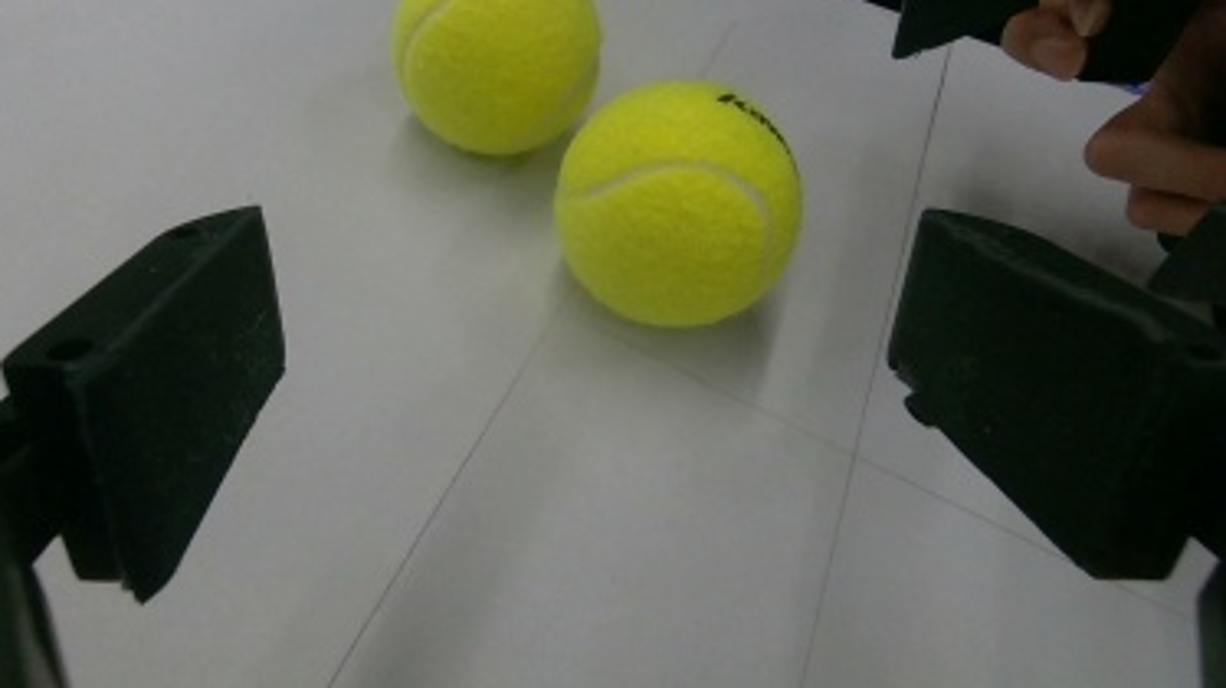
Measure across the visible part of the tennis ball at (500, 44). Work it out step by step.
Physical size ≈ 6.0 cm
Edges: (395, 44), (598, 44)
Apparent size = 598 − 395 = 203 px
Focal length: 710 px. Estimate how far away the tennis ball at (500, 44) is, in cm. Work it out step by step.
Depth = focal length × physical size ÷ apparent size = 710 × 6.0 ÷ 203 = 21.0 cm
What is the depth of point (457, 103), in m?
0.208
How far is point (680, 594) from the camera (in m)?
0.168
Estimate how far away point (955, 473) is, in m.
0.198
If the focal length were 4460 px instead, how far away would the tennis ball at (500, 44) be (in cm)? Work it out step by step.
Depth = focal length × physical size ÷ apparent size = 4460 × 6.0 ÷ 203 = 131.8 cm
